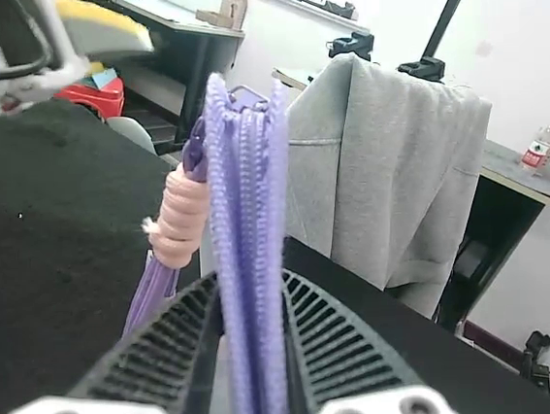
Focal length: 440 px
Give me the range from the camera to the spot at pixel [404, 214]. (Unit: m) The camera is 0.651 meters from the spot at pixel [404, 214].
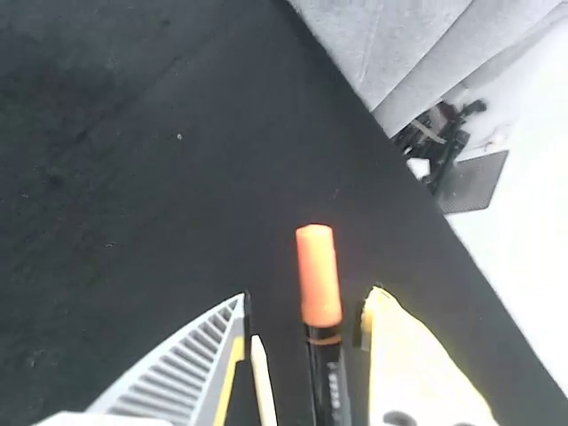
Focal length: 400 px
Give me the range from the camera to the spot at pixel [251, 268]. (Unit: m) The camera is 0.327 meters from the spot at pixel [251, 268].
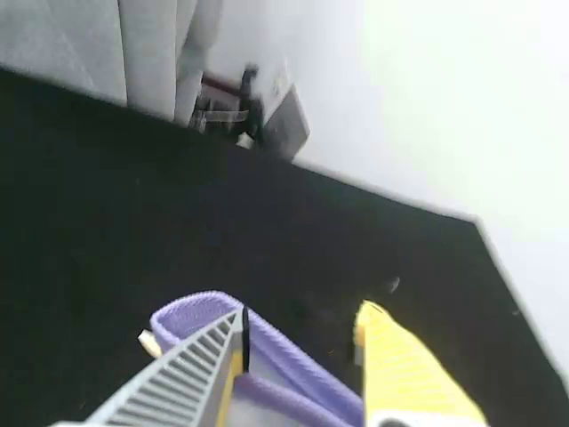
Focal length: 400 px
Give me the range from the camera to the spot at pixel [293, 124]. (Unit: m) The camera is 1.246 meters from the spot at pixel [293, 124].
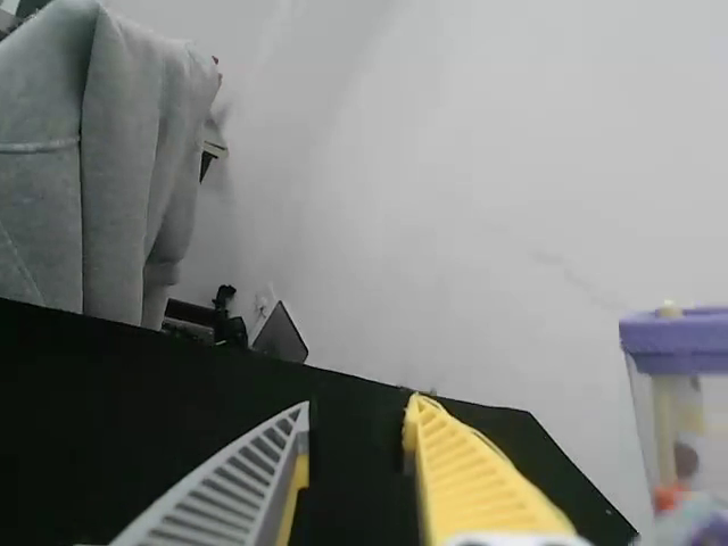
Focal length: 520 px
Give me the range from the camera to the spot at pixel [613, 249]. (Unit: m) The camera is 0.724 meters from the spot at pixel [613, 249].
